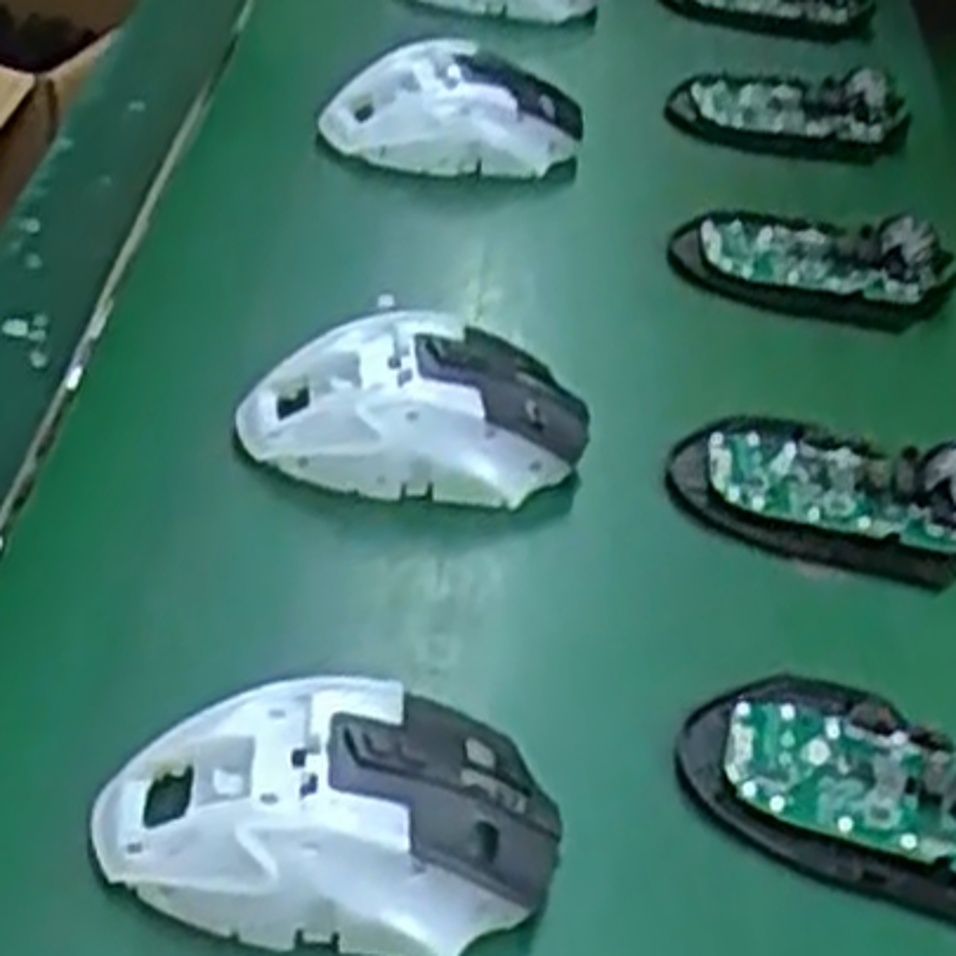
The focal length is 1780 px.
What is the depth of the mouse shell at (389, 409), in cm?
60.6
